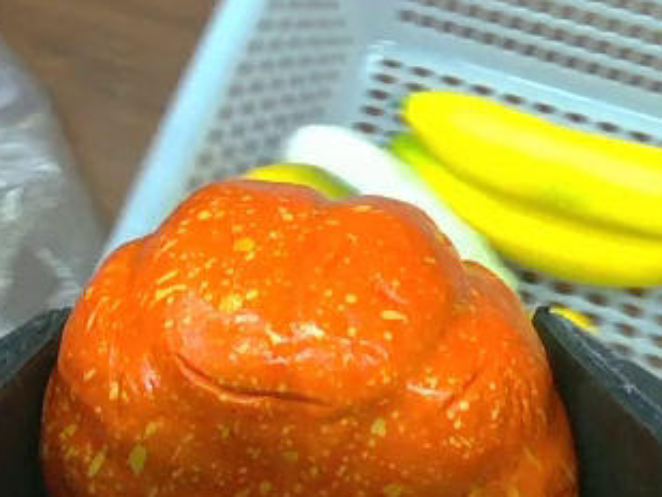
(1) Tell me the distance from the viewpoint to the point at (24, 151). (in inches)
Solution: 15.4 in.
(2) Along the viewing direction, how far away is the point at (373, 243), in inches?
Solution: 4.4 in.
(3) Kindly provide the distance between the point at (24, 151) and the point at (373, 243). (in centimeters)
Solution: 31.9 cm.
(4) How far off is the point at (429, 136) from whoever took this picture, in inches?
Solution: 14.2 in.
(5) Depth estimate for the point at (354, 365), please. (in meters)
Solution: 0.100 m.
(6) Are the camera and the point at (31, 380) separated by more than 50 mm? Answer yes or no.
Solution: Yes.
